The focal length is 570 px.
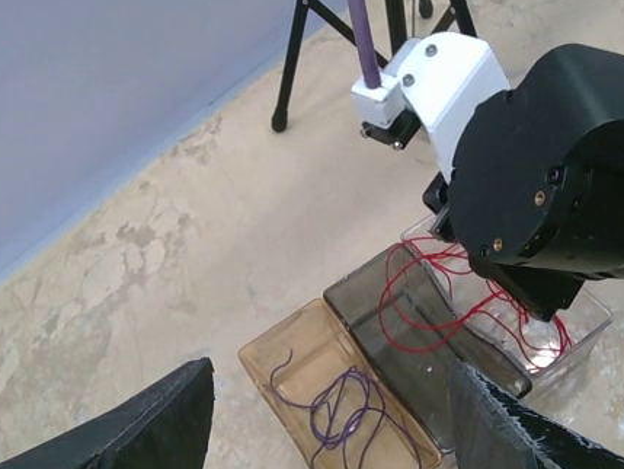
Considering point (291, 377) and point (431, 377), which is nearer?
point (431, 377)

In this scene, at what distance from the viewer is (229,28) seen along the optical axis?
0.72 metres

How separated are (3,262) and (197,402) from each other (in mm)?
604

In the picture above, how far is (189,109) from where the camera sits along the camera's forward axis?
2.367 feet

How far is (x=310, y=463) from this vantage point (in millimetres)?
441

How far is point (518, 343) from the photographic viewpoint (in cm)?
42.2

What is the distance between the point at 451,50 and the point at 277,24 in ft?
1.78

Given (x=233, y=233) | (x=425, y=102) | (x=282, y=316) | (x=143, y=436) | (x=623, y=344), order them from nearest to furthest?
(x=143, y=436) < (x=425, y=102) < (x=623, y=344) < (x=282, y=316) < (x=233, y=233)

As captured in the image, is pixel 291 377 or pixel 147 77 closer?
pixel 291 377

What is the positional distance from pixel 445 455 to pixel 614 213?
1.007 ft

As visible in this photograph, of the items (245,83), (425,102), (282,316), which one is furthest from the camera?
(245,83)

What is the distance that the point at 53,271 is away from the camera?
628mm

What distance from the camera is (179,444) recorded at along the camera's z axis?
117 mm

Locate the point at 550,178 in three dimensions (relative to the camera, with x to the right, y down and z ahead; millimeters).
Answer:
(70, -16, 161)

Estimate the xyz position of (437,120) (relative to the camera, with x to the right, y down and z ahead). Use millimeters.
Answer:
(55, -50, 251)

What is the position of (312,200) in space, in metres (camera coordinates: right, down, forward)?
(0.001, -0.035, 0.601)

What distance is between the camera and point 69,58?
613mm

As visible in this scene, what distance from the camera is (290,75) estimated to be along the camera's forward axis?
24.13 inches

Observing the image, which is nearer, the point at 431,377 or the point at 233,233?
the point at 431,377

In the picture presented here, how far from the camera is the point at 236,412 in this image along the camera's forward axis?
1.586 feet

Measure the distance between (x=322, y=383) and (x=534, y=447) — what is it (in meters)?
0.41

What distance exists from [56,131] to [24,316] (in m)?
0.20

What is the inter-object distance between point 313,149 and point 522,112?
1.572ft
